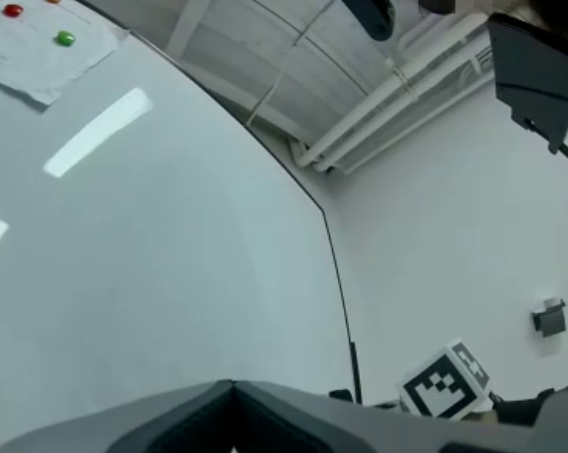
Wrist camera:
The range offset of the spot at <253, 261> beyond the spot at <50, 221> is 27.2 centimetres.
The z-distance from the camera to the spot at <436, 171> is 174.4 centimetres.
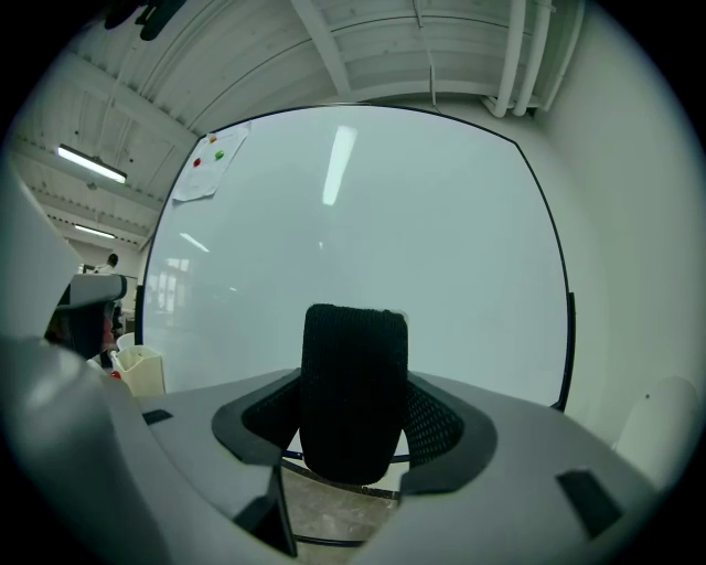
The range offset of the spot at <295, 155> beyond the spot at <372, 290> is 5.0 centimetres.
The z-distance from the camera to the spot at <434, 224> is 28.7 centimetres.
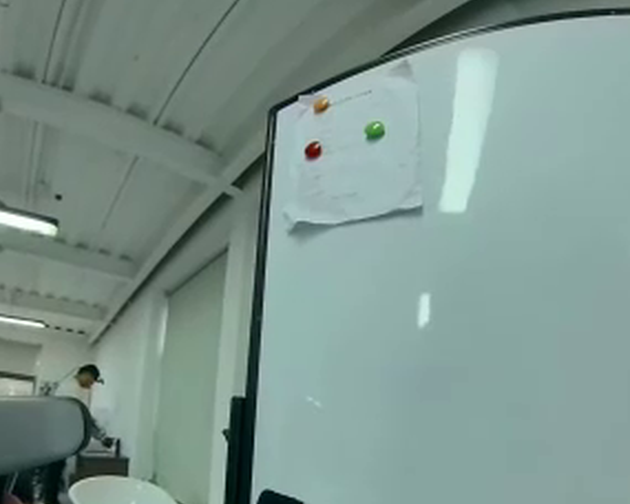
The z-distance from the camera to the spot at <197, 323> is 280.2 centimetres.
